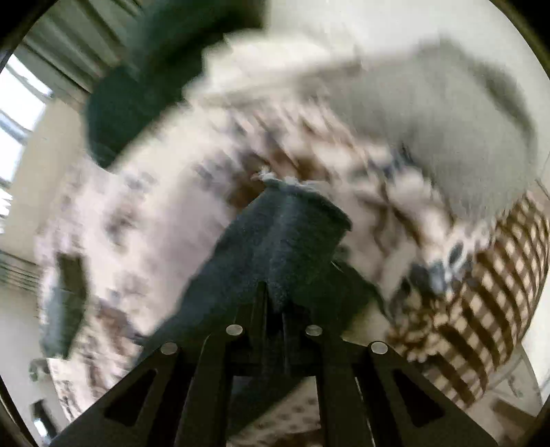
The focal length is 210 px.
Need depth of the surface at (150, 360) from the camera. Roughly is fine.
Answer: 2 in
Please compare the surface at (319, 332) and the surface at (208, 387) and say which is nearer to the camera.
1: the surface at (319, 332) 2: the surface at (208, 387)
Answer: 2
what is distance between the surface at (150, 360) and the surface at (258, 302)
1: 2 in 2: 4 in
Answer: 1
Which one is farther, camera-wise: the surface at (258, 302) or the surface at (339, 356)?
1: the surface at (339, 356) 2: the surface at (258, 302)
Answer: 2
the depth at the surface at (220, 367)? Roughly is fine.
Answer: 2 in
